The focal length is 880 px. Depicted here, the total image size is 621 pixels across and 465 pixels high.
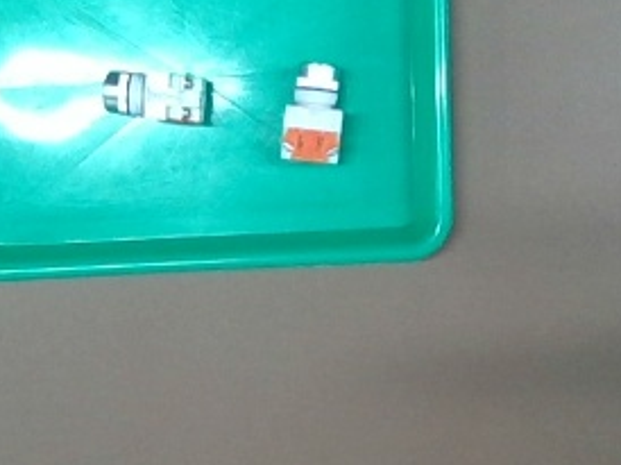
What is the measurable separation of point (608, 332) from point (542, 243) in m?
0.079

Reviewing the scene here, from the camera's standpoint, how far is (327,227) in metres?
0.603

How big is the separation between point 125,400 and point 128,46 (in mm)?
241

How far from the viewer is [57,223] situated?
60.3cm

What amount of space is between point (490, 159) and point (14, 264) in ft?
1.074

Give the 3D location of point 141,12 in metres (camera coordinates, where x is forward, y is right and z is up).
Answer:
(0.589, -0.110, 0.142)

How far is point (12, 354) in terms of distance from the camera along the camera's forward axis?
0.611 meters

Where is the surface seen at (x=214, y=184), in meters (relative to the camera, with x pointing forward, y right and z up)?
(0.600, -0.065, 0.031)

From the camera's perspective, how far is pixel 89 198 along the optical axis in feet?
1.974

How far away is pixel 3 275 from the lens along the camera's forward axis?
1.927ft

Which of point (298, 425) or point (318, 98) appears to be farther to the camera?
point (298, 425)

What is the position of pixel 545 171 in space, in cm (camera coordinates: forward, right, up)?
(60.0, 15.8, 4.0)

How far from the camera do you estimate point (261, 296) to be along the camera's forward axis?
607mm

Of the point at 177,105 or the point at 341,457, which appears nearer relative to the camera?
the point at 177,105

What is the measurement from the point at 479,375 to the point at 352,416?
0.094 meters

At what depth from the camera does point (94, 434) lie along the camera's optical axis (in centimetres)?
61.7

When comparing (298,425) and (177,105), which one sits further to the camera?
(298,425)

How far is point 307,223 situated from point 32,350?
0.212m

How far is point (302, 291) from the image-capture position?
607 mm

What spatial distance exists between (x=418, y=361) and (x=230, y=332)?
0.437 ft

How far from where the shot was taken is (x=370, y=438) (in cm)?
61.7
